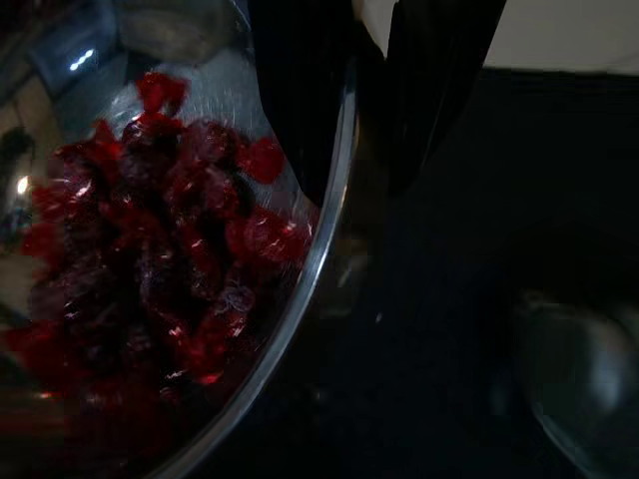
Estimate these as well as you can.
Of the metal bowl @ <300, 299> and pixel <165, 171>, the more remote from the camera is pixel <165, 171>.
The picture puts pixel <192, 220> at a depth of 13.4 cm.
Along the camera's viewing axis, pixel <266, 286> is 12.0 cm out.
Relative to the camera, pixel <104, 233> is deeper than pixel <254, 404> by 7.9 cm.
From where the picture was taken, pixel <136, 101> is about 16.3 cm away.
